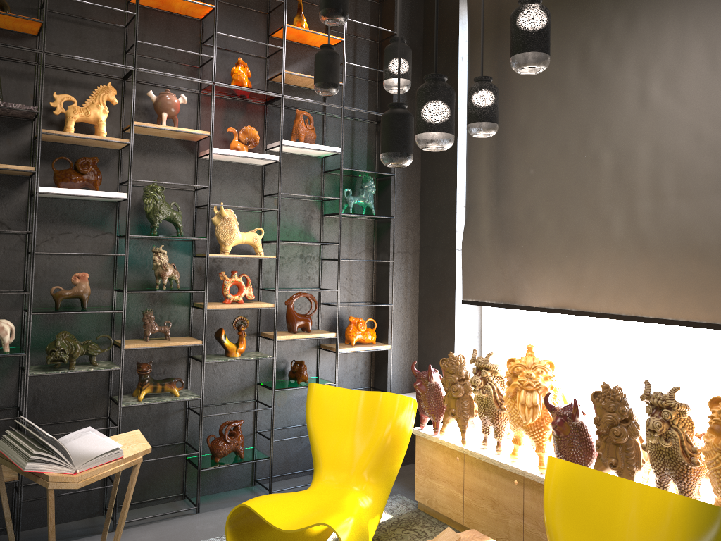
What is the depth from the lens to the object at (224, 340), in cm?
419.9
